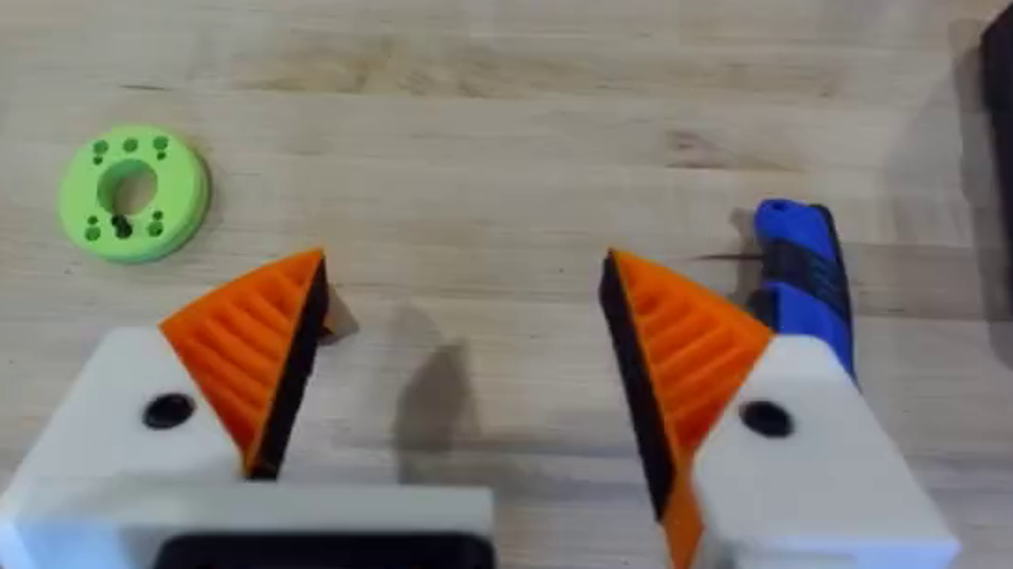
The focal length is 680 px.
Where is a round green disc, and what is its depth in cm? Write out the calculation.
Position in the image: (127, 237)
Opposite edges: (68, 172), (202, 216)
Size in pixels = sqrt((202 - 68)^2 + (216 - 172)^2) = 141 px
Real size ≈ 9.0 cm
Distance = focal length * real size / size in pixels = 680 * 9.0 / 141 = 43.4 cm
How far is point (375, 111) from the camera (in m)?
0.457
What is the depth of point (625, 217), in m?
0.431
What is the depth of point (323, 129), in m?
0.453
